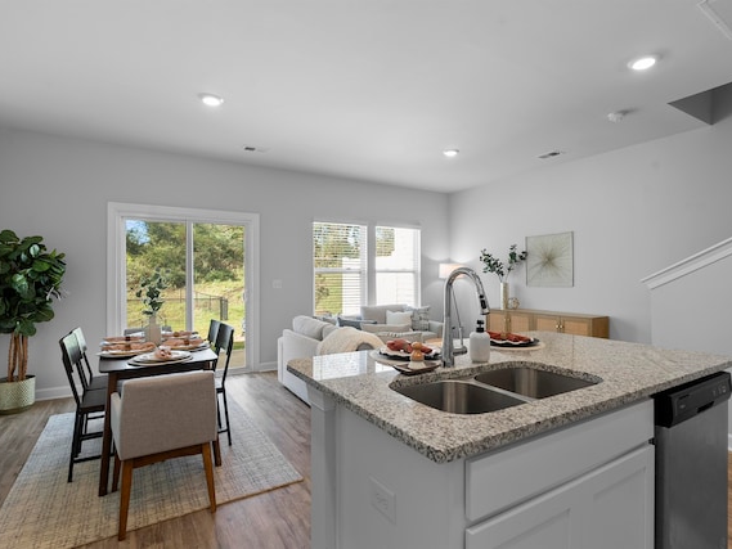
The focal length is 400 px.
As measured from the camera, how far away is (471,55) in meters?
2.66

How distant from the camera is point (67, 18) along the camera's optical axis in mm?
2346

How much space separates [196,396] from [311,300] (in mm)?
3611

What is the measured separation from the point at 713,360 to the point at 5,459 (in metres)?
4.30

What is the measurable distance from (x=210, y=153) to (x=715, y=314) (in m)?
5.18

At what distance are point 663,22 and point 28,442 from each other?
17.0 ft

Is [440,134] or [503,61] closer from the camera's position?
[503,61]

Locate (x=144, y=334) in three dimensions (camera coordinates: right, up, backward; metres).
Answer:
(-1.78, -0.49, -3.28)

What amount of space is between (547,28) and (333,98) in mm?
1656

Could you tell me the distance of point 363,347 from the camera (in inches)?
124

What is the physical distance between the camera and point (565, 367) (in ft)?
5.24

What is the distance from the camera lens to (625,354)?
5.99 feet

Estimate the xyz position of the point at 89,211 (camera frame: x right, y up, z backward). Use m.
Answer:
(-3.00, 0.68, -4.43)

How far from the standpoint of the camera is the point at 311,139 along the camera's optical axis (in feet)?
14.2

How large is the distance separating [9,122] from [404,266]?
5.13 metres

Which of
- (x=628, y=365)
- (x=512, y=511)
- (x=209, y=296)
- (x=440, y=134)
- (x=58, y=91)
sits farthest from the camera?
(x=209, y=296)

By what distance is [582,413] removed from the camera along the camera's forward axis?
1.10 m

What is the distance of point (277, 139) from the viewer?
431 centimetres

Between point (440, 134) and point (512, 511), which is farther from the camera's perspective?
point (440, 134)

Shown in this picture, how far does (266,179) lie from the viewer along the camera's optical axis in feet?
17.8

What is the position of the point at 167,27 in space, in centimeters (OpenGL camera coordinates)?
(-117, 146, -241)

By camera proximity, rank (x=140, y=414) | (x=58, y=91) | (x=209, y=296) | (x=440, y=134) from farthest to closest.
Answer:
(x=209, y=296)
(x=440, y=134)
(x=58, y=91)
(x=140, y=414)

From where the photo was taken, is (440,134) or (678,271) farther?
(440,134)
